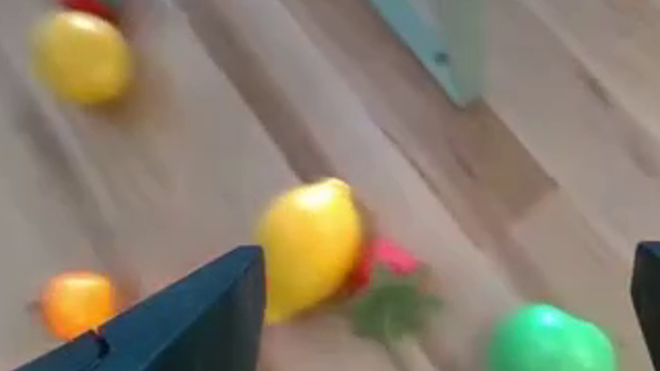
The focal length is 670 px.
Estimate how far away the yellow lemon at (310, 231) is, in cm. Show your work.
True span ≈ 4.8 cm
Edge pixels: (305, 185), (320, 303)
Span in pixels = √((320 − 305)² + (303 − 185)²) = 119 px
Distance = focal length × true span / span in pixels = 670 × 4.8 / 119 = 27.0 cm
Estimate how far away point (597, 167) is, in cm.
28.3
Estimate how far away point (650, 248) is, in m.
0.104
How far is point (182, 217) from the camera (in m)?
0.313
